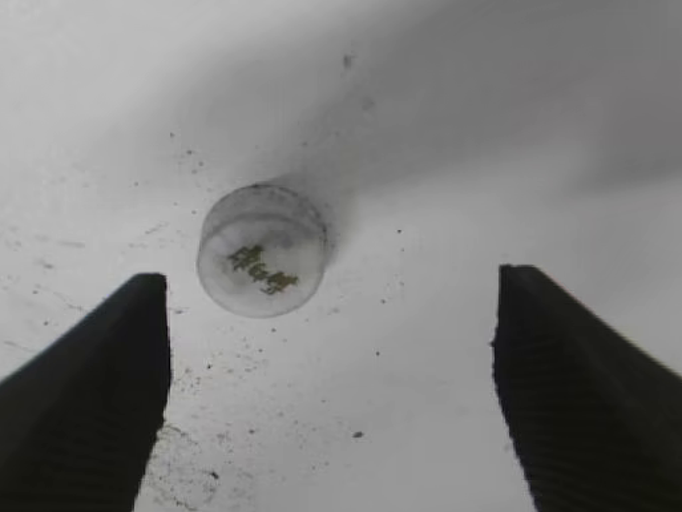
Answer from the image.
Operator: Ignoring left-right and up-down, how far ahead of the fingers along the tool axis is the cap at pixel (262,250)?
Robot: Around 2.4 centimetres.
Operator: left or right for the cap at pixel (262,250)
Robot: Left.
